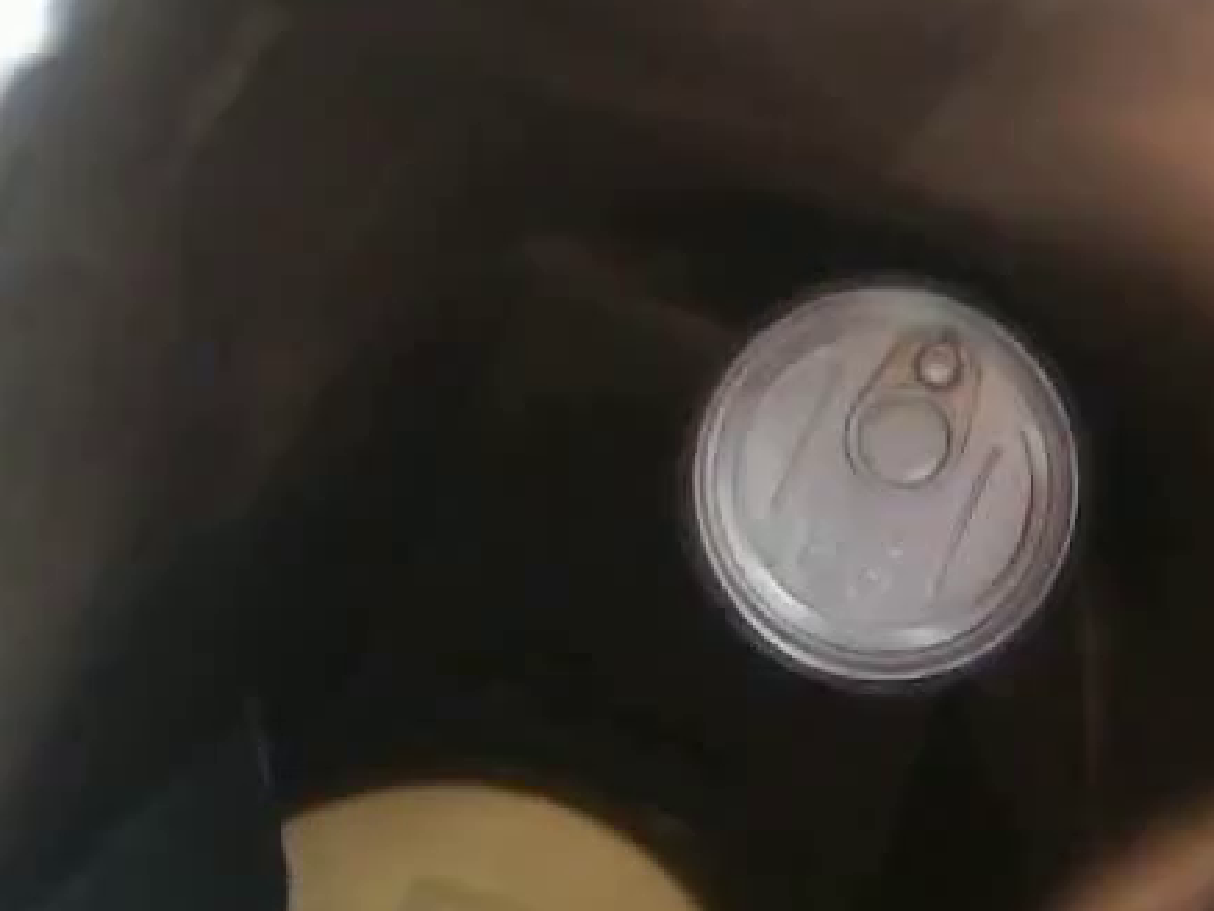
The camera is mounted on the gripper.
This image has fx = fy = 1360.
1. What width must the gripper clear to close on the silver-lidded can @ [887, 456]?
About 2.7 inches, judging by the image.
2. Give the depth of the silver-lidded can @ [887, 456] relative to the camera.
It's 9.5 inches away.
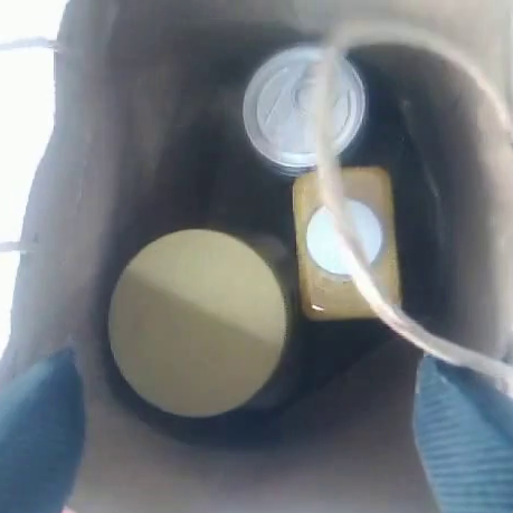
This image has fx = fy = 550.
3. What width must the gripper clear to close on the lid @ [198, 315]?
About 3.6 inches, judging by the image.
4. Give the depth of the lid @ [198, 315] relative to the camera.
It's 10.6 inches away.
